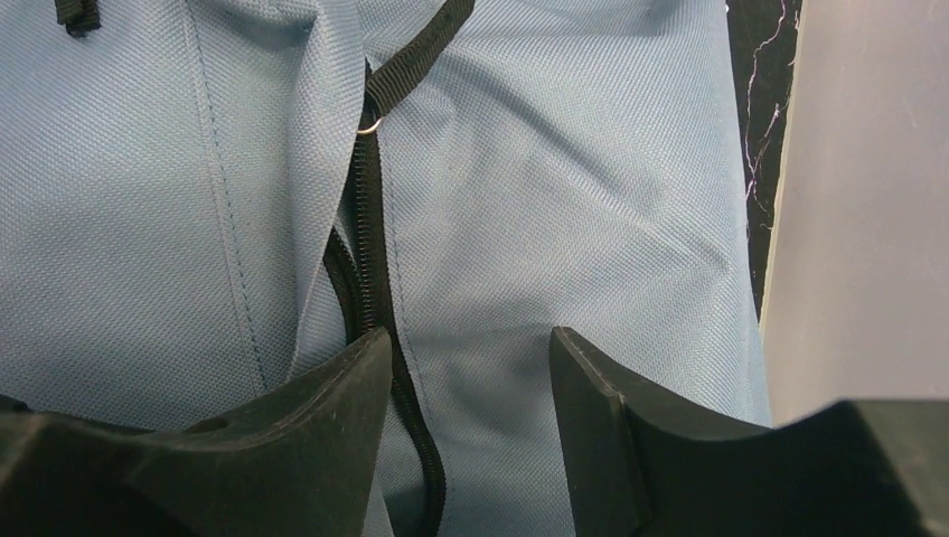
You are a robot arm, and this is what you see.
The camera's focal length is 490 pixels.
The side of the gripper that the bag at x=294, y=179 is on is the left.
